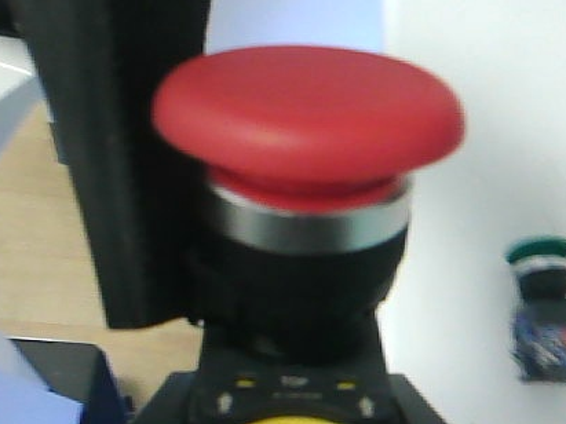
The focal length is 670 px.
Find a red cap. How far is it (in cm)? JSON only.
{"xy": [299, 127], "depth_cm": 7.9}
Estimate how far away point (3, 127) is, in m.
0.382
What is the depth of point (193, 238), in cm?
10.2
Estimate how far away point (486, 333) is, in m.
0.378
